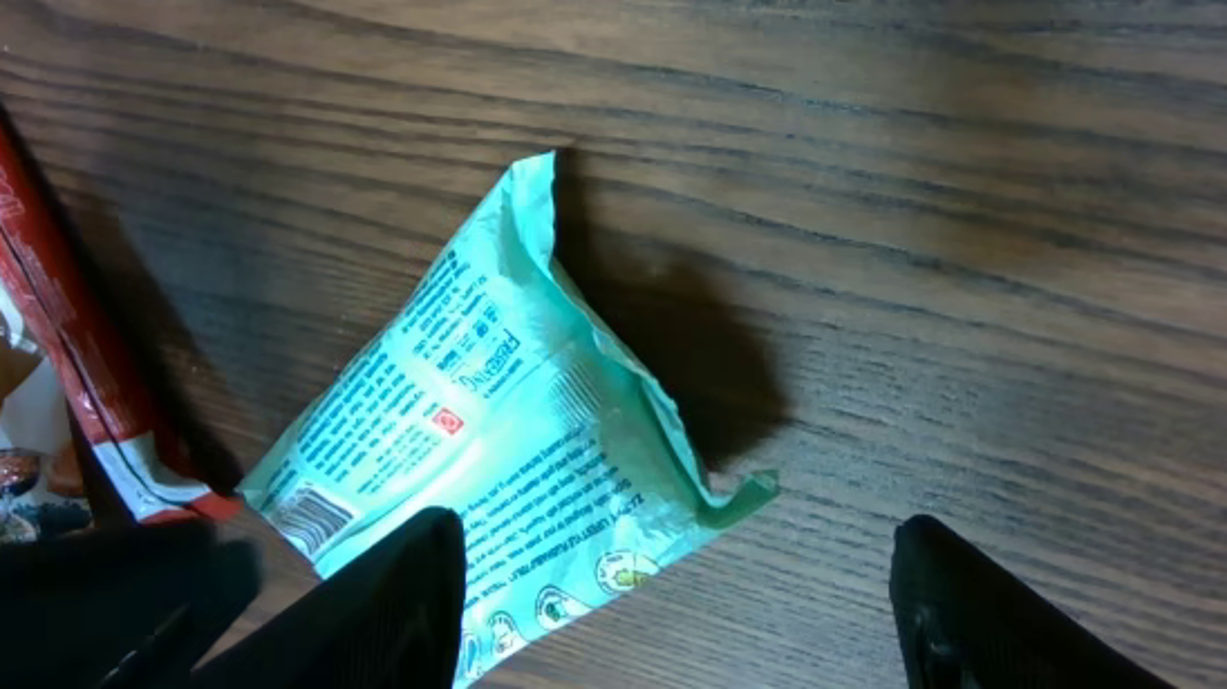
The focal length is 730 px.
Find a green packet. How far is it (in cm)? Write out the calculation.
Location: (495, 417)
Edge pixels: (394, 319), (592, 607)
Size in the image = sqrt((592 - 394)^2 + (607 - 319)^2) = 349 px
True size: about 6.6 cm
Distance from the camera = focal length * true size / size in the image = 730 * 6.6 / 349 = 13.8 cm
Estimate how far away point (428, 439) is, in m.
0.144
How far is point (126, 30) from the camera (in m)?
0.155
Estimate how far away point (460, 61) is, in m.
0.135
